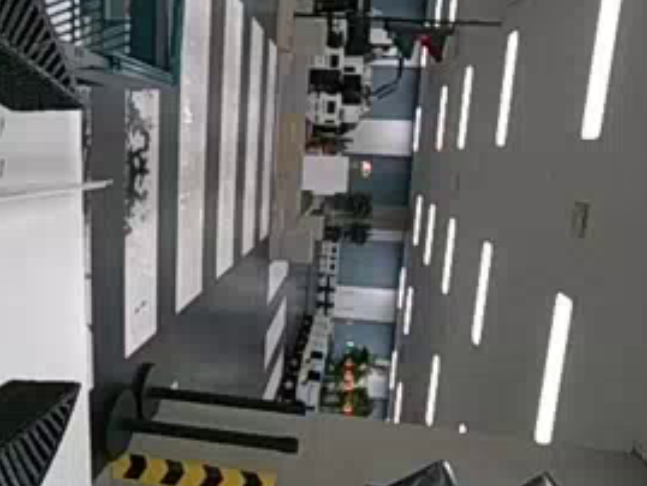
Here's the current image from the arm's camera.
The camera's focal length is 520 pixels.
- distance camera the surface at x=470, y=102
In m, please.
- Maybe 8.048 metres.
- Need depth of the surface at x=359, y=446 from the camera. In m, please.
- Estimated at 2.815 metres.
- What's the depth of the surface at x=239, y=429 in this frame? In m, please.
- 2.992 metres or so.
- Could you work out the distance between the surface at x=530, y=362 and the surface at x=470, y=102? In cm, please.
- Straight line: 460.3 centimetres.
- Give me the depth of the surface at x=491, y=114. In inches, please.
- About 265.6 inches from the camera.
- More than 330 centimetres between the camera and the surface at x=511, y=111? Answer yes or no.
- yes
